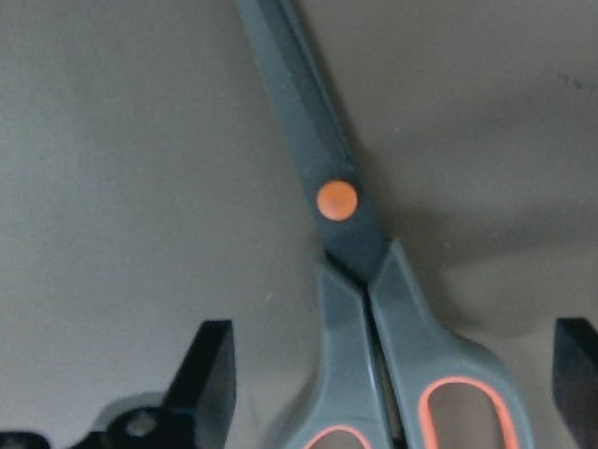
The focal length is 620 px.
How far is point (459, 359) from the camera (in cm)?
16.7
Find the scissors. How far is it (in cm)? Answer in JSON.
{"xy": [376, 316], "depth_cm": 16.7}
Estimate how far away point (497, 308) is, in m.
0.174
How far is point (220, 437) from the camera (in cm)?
13.4
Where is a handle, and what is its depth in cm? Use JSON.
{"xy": [427, 359], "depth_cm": 16.6}
